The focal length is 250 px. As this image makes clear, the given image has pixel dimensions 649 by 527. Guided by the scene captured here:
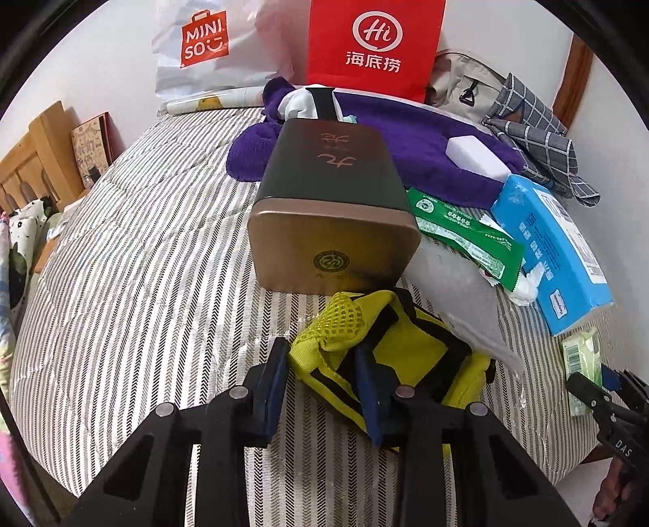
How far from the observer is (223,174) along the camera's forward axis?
0.716 feet

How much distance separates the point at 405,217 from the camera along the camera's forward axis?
0.349 feet

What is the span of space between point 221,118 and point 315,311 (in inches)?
13.65

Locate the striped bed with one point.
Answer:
(142,264)

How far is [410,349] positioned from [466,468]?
0.066 m

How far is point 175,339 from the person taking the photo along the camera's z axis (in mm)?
128

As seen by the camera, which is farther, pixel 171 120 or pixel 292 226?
pixel 171 120

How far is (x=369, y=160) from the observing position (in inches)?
5.13

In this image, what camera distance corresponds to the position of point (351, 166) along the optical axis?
0.405ft

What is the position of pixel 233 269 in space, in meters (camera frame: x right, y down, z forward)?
(-0.057, -0.008, 0.158)

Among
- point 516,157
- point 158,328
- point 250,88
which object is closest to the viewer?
point 158,328

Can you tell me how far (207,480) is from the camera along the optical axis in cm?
4.0

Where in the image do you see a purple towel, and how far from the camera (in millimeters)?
(406, 138), 293 millimeters

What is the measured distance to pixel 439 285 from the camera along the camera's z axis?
0.166 meters

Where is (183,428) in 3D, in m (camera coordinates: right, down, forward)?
(-0.044, 0.047, 0.060)

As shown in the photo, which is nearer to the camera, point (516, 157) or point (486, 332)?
point (486, 332)

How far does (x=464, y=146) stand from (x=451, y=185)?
0.101m

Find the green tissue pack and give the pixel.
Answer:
(584, 365)

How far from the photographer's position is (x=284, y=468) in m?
0.098

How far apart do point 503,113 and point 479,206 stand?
31.9 cm
